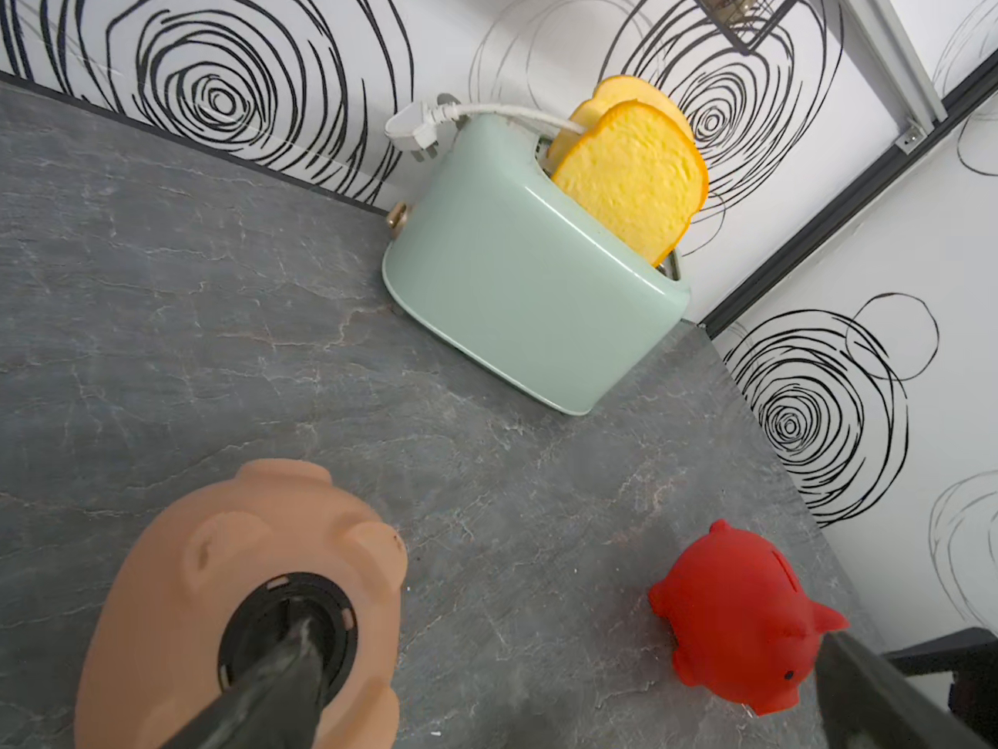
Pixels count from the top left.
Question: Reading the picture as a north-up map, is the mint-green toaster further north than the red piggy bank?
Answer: yes

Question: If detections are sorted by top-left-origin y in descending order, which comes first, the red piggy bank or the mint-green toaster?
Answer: the red piggy bank

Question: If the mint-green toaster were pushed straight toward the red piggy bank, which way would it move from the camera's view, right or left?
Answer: right

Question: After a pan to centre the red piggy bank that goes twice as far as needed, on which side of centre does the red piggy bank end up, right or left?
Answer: left

